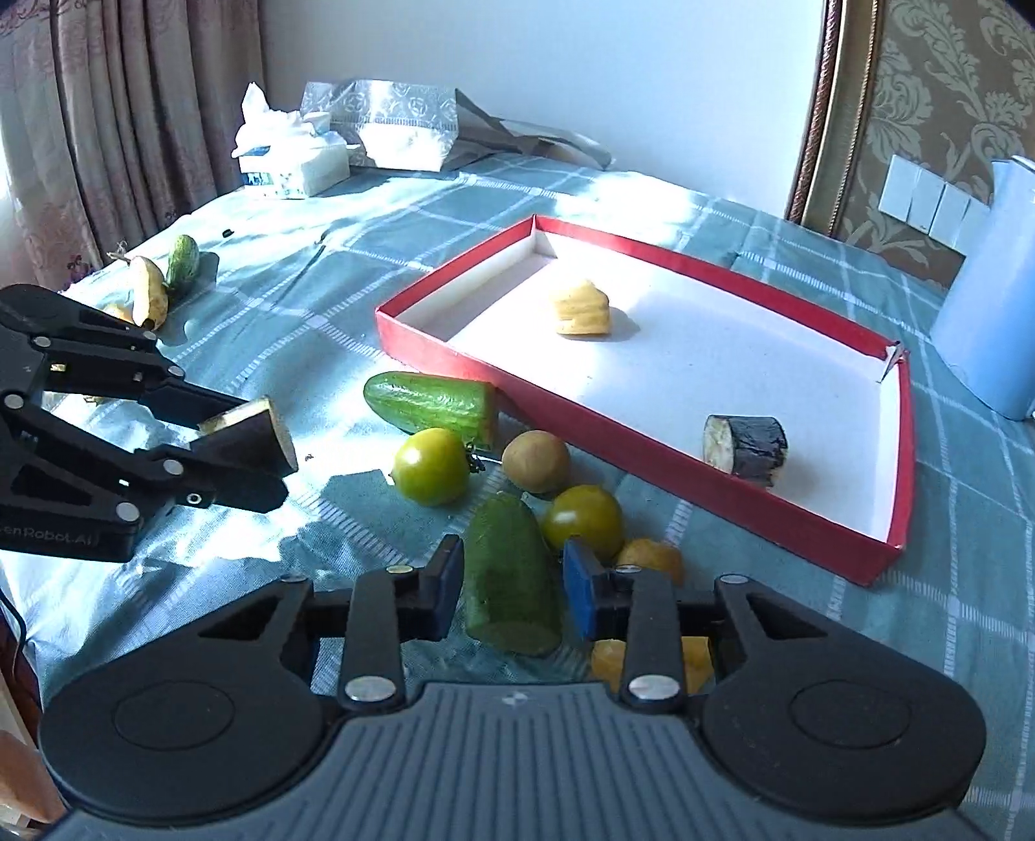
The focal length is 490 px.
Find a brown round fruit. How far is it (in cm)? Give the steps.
Pixel: (536, 459)
Endpoints: (506, 446), (570, 478)
Span in the image = sqrt((570 - 506)**2 + (478 - 446)**2) = 72 px
True span ~ 3.3 cm
Distance = focal length * true span / span in the image = 490 * 3.3 / 72 = 22.5 cm
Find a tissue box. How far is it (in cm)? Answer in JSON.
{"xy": [297, 161], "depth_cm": 49.0}
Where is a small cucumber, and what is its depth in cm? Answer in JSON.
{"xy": [180, 266], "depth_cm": 36.1}
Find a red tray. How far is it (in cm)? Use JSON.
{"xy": [712, 486], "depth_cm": 20.6}
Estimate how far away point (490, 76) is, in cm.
68.3
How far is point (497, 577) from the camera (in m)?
0.148
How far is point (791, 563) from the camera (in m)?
0.199
